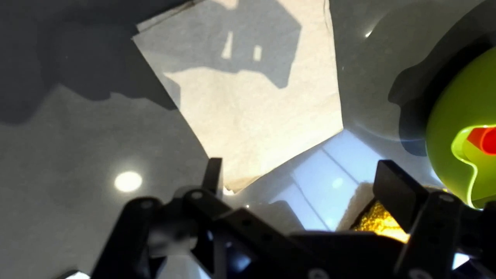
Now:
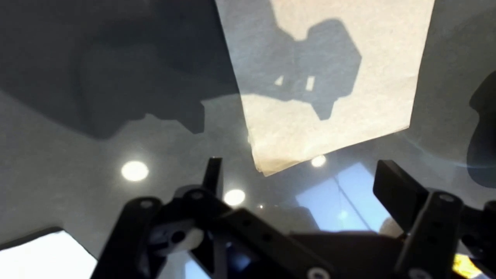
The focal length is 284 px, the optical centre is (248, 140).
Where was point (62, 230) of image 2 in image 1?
[78, 271]
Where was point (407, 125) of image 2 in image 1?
[342, 128]
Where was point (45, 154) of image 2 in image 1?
[53, 219]
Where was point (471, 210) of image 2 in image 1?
on the gripper
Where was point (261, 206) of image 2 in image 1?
hidden
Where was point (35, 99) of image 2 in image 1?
[36, 182]
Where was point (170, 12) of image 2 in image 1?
[128, 97]
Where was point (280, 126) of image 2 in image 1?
[237, 154]
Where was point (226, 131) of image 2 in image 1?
[194, 168]
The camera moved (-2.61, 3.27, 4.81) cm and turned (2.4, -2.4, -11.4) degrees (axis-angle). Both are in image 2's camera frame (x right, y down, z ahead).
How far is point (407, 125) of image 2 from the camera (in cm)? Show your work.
In image 1: (342, 128)
Lens distortion: small
Without the rotation = (342, 128) rotated by (-2.4, 2.4, 11.4) degrees = (355, 160)
Parallax in x = 355 − 407 = -52 px
Pixels from centre = 355 − 248 = 107 px
Depth = (focal length × move right − pixels from centre × move ahead) ÷ parallax = (284 × (-2.61) − 107 × 4.81) ÷ (-52) = (-741.24 − 514.67) ÷ (-52) = -1255.91 ÷ (-52) = 24.2 cm
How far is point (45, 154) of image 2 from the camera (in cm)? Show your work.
In image 1: (53, 219)
Lens distortion: small
Without the rotation = (53, 219) rotated by (-2.4, 2.4, 11.4) degrees = (56, 191)
Parallax in y = 191 − 154 = 37 px
Pixels from centre = 191 − 140 = 51 px
Depth = (focal length × move down − pixels from centre × move ahead) ÷ parallax = (284 × 3.27 − 51 × 4.81) ÷ 37 = (928.68 − 245.31) ÷ 37 = 683.37 ÷ 37 = 18.5 cm
